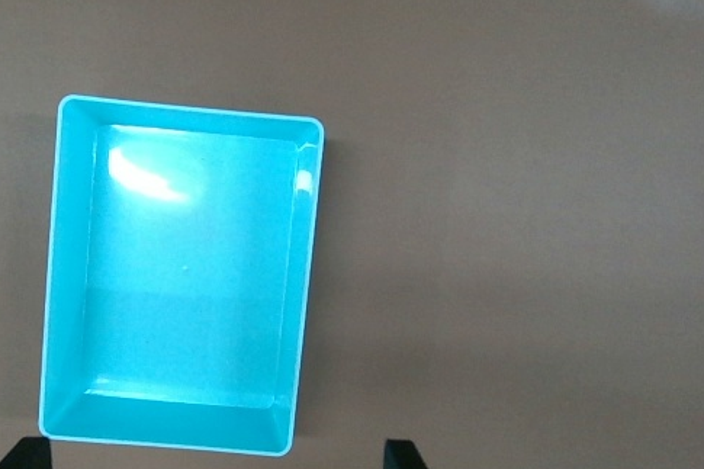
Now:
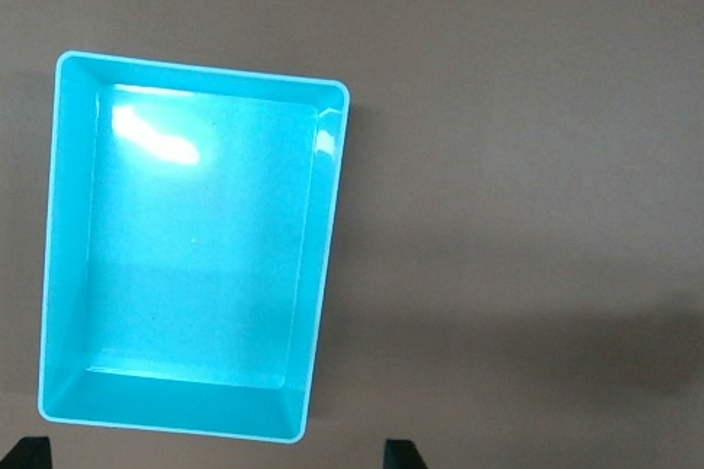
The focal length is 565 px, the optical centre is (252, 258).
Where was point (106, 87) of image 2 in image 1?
[104, 128]
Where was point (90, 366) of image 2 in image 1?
[88, 389]
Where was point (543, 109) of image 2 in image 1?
[505, 141]
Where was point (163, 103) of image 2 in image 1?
[155, 142]
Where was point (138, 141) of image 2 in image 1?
[133, 177]
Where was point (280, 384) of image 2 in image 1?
[269, 403]
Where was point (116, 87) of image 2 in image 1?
[113, 128]
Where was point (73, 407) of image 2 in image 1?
[72, 425]
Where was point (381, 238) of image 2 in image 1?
[360, 263]
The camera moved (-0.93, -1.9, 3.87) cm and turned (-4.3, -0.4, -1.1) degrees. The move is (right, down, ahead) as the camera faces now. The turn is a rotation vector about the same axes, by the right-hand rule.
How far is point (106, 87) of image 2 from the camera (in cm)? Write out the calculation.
Same point in image 1: (104, 128)
Lens distortion: small
With the camera's turn undone = (104, 128) rotated by (4.3, 0.4, 1.1) degrees = (108, 80)
Shift in y = 80 - 87 = -7 px, too small to triangulate
Depth ≈ 55.6 cm
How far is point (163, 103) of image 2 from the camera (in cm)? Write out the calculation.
Same point in image 1: (155, 142)
Lens distortion: small
With the camera's turn undone = (155, 142) rotated by (4.3, 0.4, 1.1) degrees = (160, 95)
Shift in y = 95 - 103 = -8 px, too small to triangulate
Depth ≈ 56.0 cm
